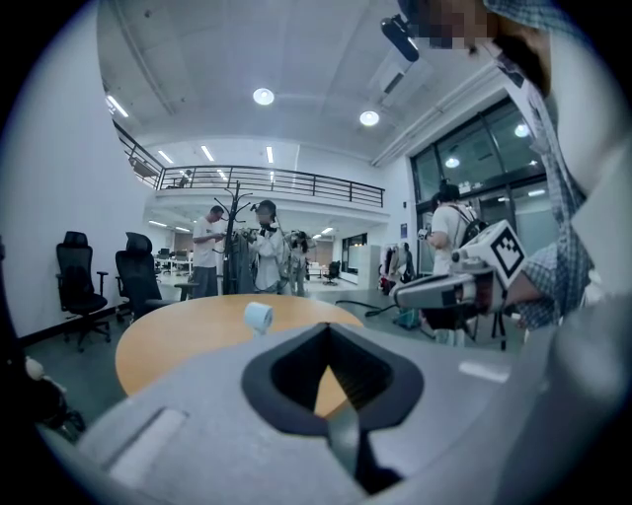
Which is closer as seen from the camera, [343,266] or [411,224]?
[411,224]

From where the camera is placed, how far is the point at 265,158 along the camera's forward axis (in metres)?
4.939

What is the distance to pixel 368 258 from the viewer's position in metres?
4.857

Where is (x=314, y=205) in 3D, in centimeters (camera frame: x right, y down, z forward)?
(-14.7, -118.5, 375.7)

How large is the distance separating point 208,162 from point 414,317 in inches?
312.39

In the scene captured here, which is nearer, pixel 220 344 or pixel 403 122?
pixel 220 344

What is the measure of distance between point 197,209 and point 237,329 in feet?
15.023

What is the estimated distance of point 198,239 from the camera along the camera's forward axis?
161.0cm

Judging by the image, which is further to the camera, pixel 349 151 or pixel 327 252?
pixel 327 252

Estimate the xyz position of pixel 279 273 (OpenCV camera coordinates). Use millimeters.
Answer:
(-400, 226, 1441)

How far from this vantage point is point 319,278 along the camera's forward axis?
6.056m

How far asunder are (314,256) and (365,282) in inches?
94.17

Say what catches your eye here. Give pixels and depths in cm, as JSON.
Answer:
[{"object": "fan", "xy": [259, 315], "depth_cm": 30.9}]

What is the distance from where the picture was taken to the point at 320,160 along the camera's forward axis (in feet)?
13.553

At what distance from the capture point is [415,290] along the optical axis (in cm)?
17.3

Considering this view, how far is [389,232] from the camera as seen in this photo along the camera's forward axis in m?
4.406

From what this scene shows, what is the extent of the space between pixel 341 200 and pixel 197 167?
4205 millimetres

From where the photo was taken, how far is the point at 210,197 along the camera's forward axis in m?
3.108
